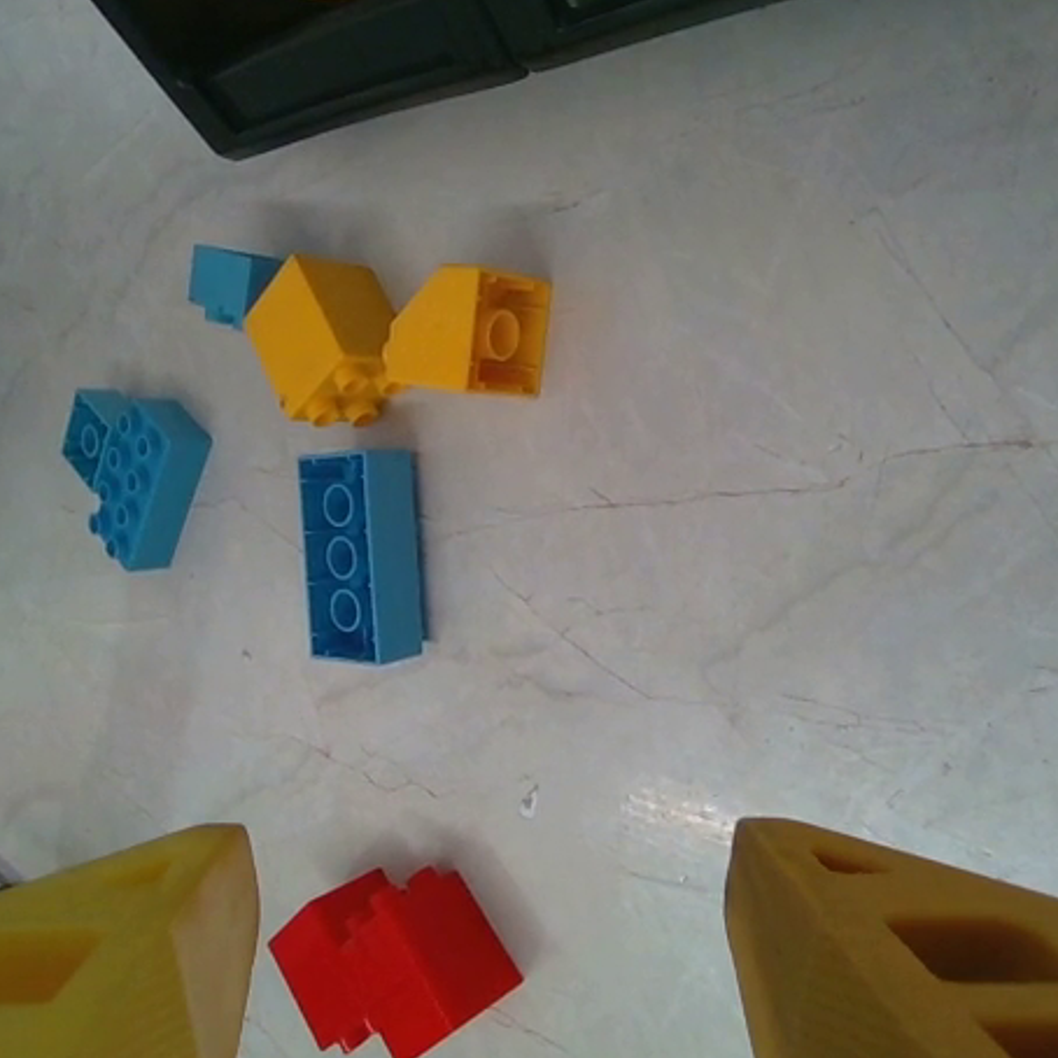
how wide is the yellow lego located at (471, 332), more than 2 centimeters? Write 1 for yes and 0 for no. 1
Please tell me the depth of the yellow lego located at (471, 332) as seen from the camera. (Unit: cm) It's 22.8 centimeters away.
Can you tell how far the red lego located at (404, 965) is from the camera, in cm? Estimated at 26.1 centimeters.
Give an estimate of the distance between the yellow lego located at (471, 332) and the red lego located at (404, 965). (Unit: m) ~0.178 meters
